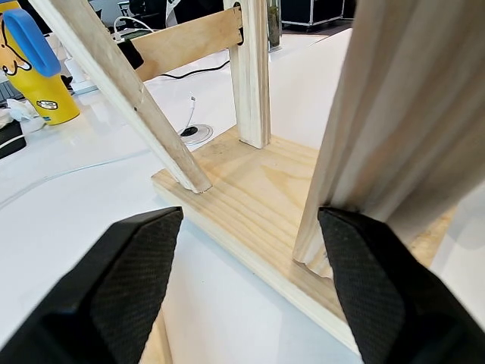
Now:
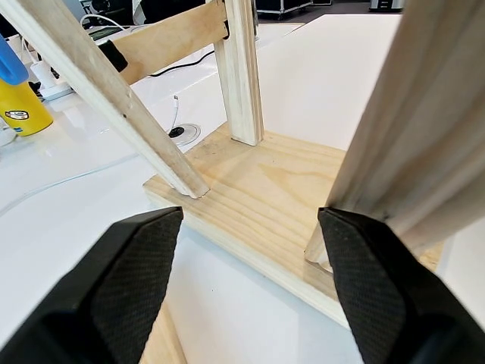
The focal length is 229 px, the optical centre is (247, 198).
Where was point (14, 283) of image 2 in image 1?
[24, 257]
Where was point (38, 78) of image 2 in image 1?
[70, 72]
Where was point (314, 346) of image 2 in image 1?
[292, 345]
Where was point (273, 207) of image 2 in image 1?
[270, 207]
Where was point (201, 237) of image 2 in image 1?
[199, 231]
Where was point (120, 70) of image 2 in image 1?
[135, 67]
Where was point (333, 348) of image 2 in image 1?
[310, 349]
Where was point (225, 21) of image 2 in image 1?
[240, 28]
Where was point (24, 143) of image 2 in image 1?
[51, 131]
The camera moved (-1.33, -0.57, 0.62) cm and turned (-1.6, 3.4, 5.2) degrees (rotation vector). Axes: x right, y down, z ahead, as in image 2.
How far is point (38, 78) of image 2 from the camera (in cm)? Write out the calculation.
Same point in image 1: (70, 72)
Lens distortion: small
Corrected for the turn = (70, 72) rotated by (1.6, -3.4, -5.2) degrees = (32, 75)
Disparity in x = 32 − 38 = -6 px, too small to triangulate
Depth ≈ 52.6 cm
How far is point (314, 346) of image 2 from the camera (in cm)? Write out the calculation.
Same point in image 1: (292, 345)
Lens distortion: small
Corrected for the turn = (292, 345) rotated by (1.6, -3.4, -5.2) degrees = (290, 331)
Disparity in x = 290 − 314 = -24 px
Pixels from centre = 290 − 247 = 43 px
Depth = (focal length × move right − pixels from centre × move ahead) ÷ disparity = (229 × (-1.33) − 43 × 0.62) ÷ (-24) = (-304.57 − 26.66) ÷ (-24) = -331.23 ÷ (-24) = 13.8 cm
